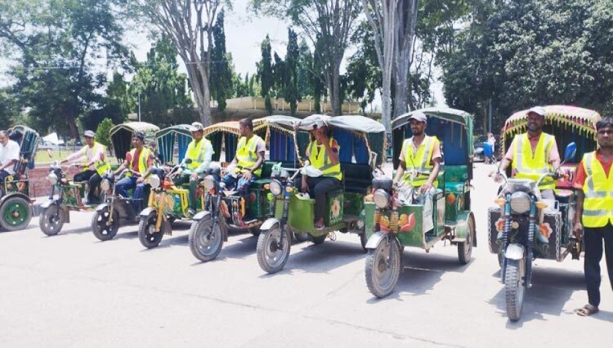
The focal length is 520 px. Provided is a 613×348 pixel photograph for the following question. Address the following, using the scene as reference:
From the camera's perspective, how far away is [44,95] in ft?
124

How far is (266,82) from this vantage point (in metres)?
39.0

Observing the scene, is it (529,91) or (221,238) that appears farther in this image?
(529,91)

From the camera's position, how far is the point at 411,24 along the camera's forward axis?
991 inches

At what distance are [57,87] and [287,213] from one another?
36773mm

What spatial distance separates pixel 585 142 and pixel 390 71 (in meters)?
18.5

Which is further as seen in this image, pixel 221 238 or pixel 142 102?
pixel 142 102

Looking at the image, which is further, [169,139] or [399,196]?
[169,139]

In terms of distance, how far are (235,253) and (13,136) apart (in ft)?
20.4

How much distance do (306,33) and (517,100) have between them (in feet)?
42.0

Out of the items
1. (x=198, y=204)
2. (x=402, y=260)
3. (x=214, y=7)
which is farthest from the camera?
(x=214, y=7)

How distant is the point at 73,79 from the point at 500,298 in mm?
40551

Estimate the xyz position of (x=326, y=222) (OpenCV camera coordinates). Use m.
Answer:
(0.28, 0.66, 7.08)

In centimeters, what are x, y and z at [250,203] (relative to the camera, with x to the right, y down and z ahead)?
(-83, 44, 772)

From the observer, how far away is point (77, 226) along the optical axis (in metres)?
10.3

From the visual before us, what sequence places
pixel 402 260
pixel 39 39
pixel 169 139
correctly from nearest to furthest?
pixel 402 260, pixel 169 139, pixel 39 39

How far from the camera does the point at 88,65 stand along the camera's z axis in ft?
133

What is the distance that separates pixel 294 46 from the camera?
38562 mm

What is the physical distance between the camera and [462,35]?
109 feet

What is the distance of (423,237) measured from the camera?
5.71 meters

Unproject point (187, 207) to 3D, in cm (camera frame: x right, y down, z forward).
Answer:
(-191, 53, 830)

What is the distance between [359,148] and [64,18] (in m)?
37.3

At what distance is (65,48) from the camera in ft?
127
